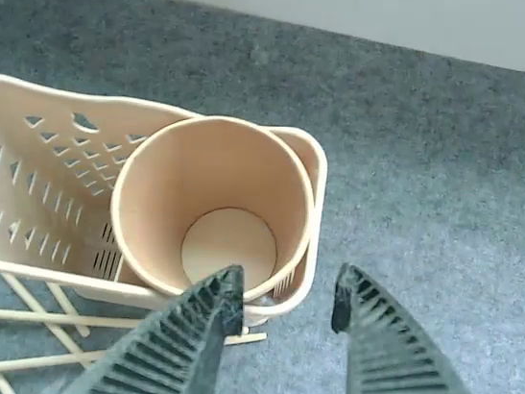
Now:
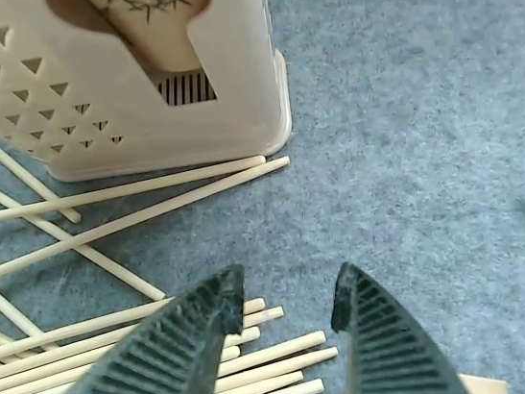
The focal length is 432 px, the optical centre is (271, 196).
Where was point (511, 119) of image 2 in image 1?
hidden
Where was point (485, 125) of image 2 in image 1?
hidden
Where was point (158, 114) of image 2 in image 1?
hidden
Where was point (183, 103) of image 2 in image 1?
hidden
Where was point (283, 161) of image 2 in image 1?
[261, 337]
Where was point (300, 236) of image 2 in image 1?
out of view
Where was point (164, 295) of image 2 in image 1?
out of view
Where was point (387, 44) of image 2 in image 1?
[363, 261]
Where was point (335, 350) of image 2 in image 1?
out of view
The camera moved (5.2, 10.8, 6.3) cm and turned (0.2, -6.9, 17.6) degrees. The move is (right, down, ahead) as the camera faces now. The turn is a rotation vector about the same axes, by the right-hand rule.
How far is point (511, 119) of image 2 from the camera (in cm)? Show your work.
Match in image 1: hidden, so can't triangulate
Estimated depth: about 22.5 cm
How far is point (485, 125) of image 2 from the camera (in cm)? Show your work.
Match in image 1: hidden, so can't triangulate
Estimated depth: about 22.6 cm
